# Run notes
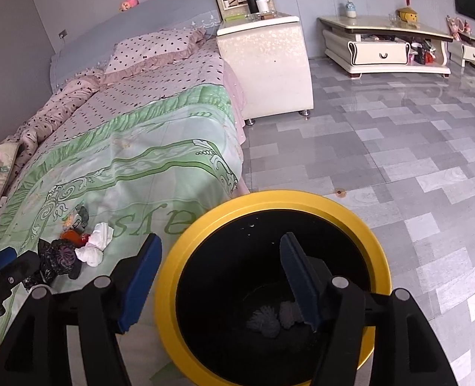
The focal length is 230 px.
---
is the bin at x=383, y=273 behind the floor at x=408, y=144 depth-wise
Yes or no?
no

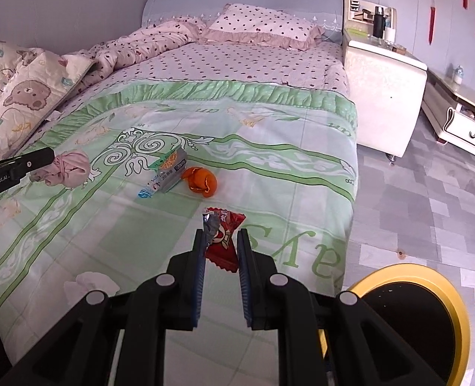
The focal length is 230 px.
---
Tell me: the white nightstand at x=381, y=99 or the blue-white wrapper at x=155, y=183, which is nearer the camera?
the blue-white wrapper

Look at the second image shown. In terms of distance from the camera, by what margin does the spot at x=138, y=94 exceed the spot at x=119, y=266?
18.2 inches

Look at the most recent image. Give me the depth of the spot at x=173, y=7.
64.8 inches

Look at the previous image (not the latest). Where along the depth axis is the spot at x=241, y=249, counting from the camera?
14.3 inches

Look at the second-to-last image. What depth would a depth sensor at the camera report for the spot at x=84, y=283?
12.2 inches

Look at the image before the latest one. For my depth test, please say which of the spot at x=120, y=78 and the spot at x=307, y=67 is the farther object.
the spot at x=120, y=78

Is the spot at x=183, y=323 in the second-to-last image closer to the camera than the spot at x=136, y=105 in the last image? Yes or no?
yes

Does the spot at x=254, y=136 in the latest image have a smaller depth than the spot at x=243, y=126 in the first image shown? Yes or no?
yes

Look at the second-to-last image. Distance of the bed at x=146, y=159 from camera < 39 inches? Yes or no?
yes

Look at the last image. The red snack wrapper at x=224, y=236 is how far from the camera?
4.6 inches

